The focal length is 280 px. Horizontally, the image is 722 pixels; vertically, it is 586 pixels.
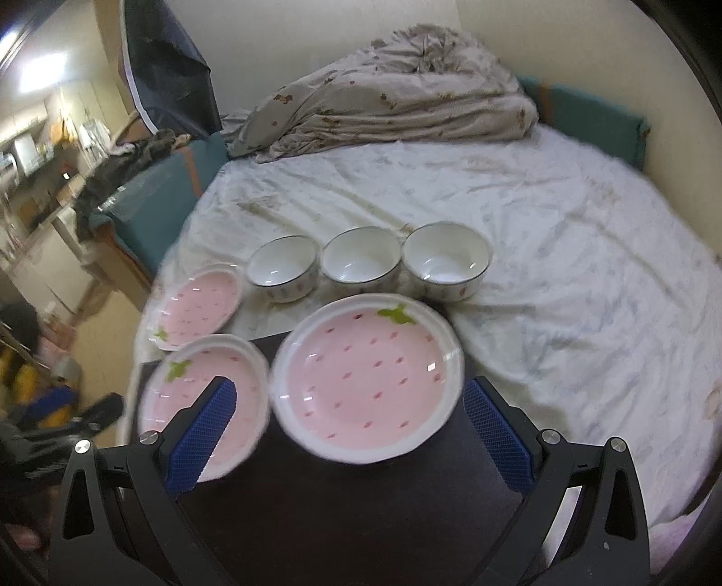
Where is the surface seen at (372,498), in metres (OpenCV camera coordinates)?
(0.021, 0.183, 0.208)

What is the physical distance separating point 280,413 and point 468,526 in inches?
8.45

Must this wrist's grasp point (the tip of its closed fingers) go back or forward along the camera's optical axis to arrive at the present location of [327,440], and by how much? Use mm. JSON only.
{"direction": "forward", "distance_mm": 110}

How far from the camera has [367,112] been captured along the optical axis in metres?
0.822

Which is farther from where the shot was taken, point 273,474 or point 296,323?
point 296,323

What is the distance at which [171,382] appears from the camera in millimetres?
316

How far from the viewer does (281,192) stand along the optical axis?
677mm

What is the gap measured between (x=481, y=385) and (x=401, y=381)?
0.644 ft

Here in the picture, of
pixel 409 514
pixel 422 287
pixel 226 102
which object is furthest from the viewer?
pixel 226 102

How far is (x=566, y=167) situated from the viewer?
52.2 centimetres

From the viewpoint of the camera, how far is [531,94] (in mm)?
740

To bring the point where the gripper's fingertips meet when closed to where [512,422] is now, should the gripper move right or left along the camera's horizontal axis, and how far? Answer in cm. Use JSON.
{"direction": "right", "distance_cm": 5.0}

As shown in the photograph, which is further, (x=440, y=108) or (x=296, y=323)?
(x=440, y=108)

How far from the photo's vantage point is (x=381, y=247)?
408mm

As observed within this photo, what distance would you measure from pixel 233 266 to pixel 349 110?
0.756 m

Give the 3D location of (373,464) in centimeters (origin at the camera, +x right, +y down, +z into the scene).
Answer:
(2.3, 15.7, 23.3)

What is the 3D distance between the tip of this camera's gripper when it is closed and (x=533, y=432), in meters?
0.085

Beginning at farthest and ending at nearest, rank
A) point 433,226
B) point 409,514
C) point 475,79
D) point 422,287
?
point 475,79
point 433,226
point 422,287
point 409,514

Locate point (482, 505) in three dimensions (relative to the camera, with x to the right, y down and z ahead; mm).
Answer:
(120, 186, 179)

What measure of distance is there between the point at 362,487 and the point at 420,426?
0.082 m

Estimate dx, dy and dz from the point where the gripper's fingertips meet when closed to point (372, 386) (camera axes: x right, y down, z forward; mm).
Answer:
(23, 55, 158)

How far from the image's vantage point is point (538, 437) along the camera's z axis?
2.40 inches

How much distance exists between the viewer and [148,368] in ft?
1.189

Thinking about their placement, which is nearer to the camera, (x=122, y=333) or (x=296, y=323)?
(x=296, y=323)

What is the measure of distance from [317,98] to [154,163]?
0.647m

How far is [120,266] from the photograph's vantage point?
0.694m

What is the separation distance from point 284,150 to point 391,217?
0.761 m
